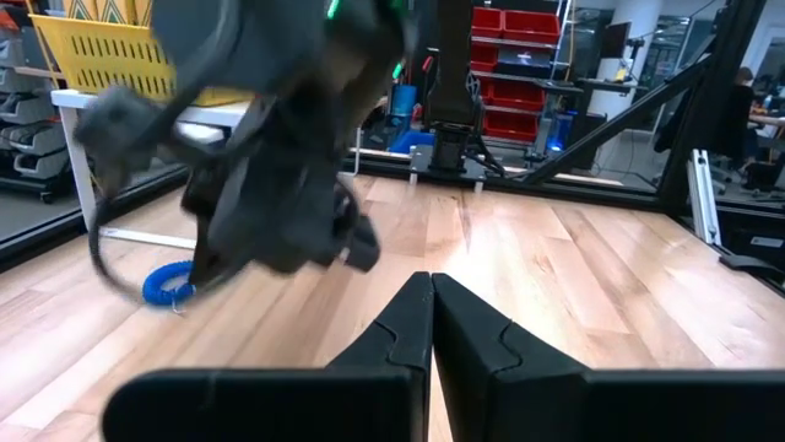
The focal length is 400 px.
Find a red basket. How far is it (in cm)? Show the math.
Position in the image: (530, 26)
Opposite edges: (502, 24), (559, 29)
Apparent size = √((559 - 502)² + (29 - 24)²) = 57 px
Real size ≈ 51.2 cm
Depth = focal length · real size / apparent size = 400 · 51.2 / 57 = 359.3 cm
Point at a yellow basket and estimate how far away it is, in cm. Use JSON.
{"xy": [107, 54], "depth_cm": 31.4}
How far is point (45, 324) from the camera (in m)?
0.274
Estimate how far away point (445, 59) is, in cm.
52.3
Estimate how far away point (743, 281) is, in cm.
44.1
